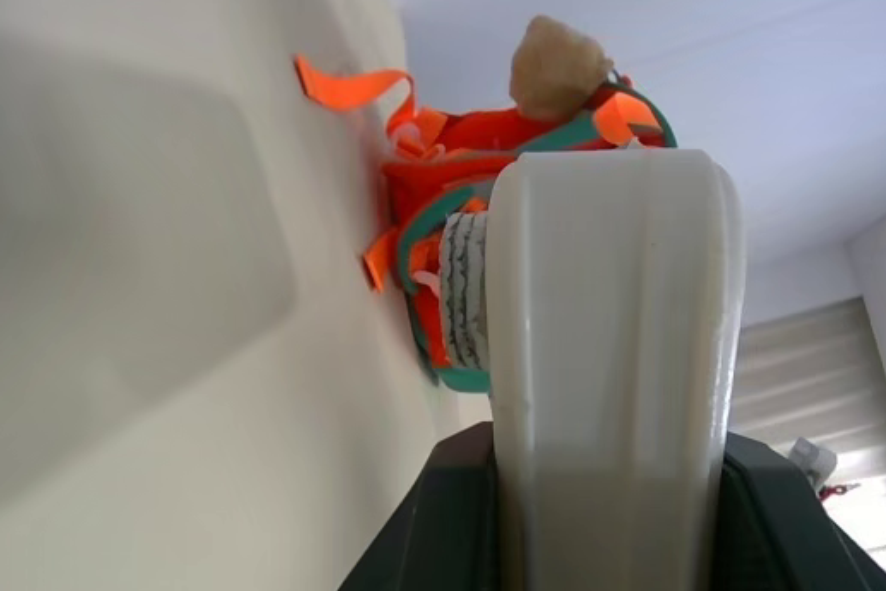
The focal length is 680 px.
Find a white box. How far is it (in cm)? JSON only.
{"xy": [616, 447], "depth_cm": 7.5}
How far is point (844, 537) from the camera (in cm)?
6.7
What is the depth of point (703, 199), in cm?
7.3
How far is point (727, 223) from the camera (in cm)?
7.3
